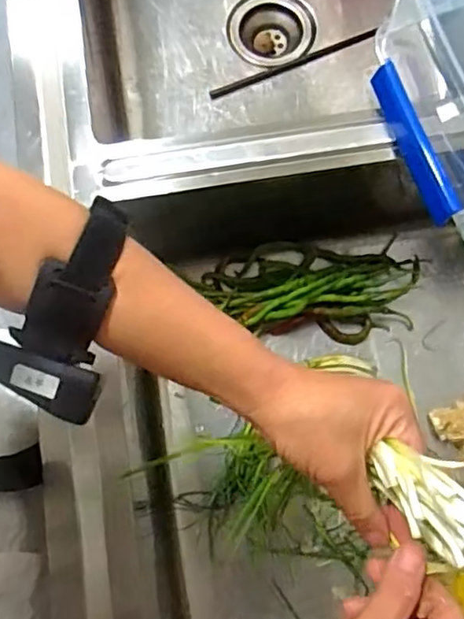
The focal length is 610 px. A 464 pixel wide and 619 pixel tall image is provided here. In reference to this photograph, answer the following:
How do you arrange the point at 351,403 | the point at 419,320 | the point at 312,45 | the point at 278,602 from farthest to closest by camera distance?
1. the point at 312,45
2. the point at 419,320
3. the point at 278,602
4. the point at 351,403

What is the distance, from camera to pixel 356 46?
753 millimetres

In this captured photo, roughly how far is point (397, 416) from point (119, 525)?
1.271 feet

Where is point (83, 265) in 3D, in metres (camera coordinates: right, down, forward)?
(-0.071, -0.021, 0.304)

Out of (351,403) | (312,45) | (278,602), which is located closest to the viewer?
(351,403)

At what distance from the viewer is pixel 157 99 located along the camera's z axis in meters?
0.76

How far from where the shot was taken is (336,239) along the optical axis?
0.69 m

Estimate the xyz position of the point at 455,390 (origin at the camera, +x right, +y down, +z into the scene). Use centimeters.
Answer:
(24.9, 9.0, 66.6)

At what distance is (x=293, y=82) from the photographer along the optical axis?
0.76m

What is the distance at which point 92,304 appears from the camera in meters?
0.31

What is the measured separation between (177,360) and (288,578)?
394mm

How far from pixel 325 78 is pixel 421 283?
28.1 centimetres

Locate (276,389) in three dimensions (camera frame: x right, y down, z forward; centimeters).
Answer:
(2.4, 4.2, 31.8)

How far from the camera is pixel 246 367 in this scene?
1.036 feet

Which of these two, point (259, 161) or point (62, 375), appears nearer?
point (62, 375)

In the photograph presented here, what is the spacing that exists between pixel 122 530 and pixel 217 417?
0.479 feet

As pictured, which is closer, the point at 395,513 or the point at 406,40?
the point at 395,513

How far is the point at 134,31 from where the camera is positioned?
0.78 m

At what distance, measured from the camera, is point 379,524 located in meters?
0.33

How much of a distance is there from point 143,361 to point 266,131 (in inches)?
11.58

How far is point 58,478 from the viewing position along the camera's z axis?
518 mm

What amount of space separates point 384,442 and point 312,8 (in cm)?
63.8

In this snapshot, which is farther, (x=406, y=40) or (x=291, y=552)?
(x=291, y=552)
